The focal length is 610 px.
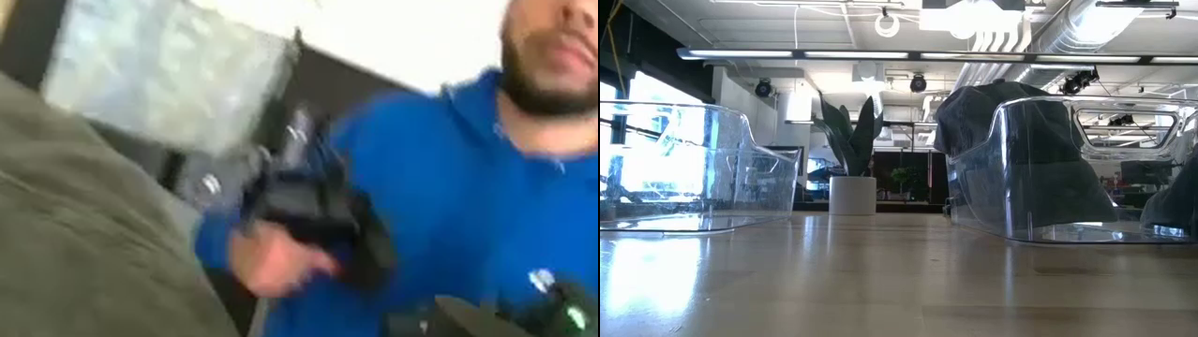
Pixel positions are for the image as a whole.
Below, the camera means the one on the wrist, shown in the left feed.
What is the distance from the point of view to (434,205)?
76.4 cm

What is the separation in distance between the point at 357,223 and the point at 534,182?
0.24m

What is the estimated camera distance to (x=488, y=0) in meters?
3.14

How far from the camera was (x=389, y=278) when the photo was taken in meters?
0.68

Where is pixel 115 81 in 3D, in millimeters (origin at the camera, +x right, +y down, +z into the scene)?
(-702, -330, 2307)

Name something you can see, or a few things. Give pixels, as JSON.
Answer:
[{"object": "hat", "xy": [14, 280]}]

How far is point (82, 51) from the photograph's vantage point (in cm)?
231.3

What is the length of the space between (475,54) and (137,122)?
1.69 metres

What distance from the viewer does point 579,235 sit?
0.74 metres

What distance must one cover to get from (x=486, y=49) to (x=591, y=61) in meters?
2.43

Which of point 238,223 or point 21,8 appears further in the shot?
point 21,8

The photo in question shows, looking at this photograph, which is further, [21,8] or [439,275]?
[21,8]

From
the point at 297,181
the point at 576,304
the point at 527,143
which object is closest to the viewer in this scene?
the point at 576,304

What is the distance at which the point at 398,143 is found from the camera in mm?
817

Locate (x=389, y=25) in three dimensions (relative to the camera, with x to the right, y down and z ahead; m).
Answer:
(0.460, -0.736, 3.253)

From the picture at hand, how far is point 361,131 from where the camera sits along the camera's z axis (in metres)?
0.84

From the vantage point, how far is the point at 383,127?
0.84 metres

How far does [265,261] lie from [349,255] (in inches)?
3.93
